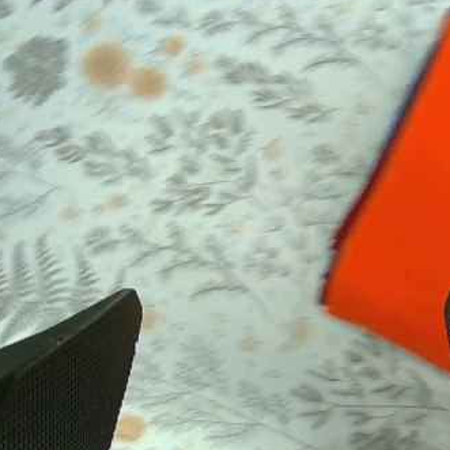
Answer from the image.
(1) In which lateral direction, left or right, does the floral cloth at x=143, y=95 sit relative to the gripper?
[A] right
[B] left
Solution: [B]
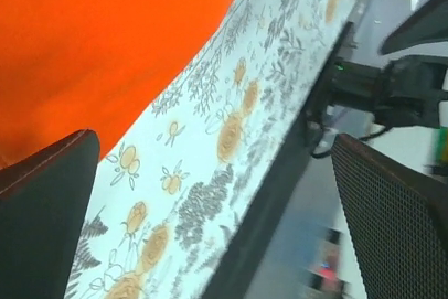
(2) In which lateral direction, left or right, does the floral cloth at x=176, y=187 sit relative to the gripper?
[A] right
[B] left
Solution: [B]
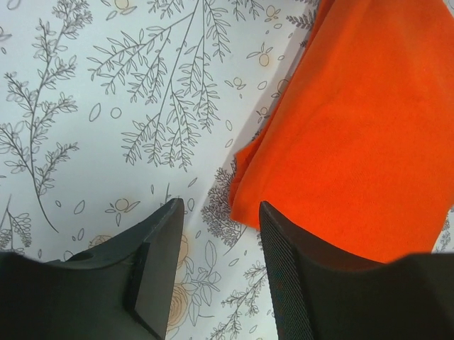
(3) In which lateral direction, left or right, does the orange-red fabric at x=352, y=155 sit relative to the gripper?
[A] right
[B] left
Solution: [A]
